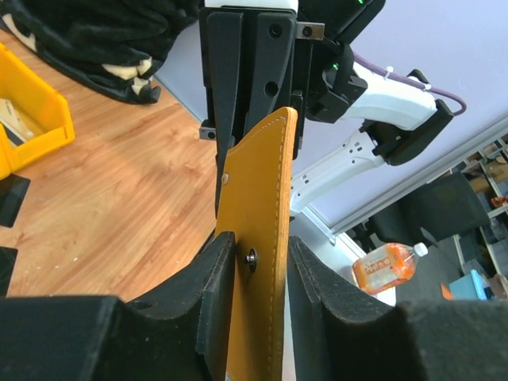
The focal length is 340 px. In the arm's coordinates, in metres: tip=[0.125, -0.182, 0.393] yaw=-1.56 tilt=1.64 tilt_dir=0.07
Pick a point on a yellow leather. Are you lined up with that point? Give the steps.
Yellow leather: at (253, 210)
Going straight down, the gripper lands: below the picture
Offset right in the picture: about -0.014 m
Offset up in the picture: about -0.003 m
Picture right, in the arm's axes = (cos(yaw), sin(yaw)) = (cos(-1.56), sin(-1.56)) = (0.011, -1.000)
Picture up, in the arm's axes = (-sin(yaw), cos(yaw)) = (1.000, 0.011)
Move = offset right * picture right + offset up * picture up = -0.014 * (0.011, -1.000) + (-0.003) * (1.000, 0.011) = (-0.003, 0.014) m
New position = tip + move = (0.125, -0.182) + (-0.003, 0.014) = (0.122, -0.168) m
Distance to move = sqrt((-0.003)^2 + 0.014^2) = 0.014 m
Lined up (within 0.02 m)? 0.014 < 0.02, so yes
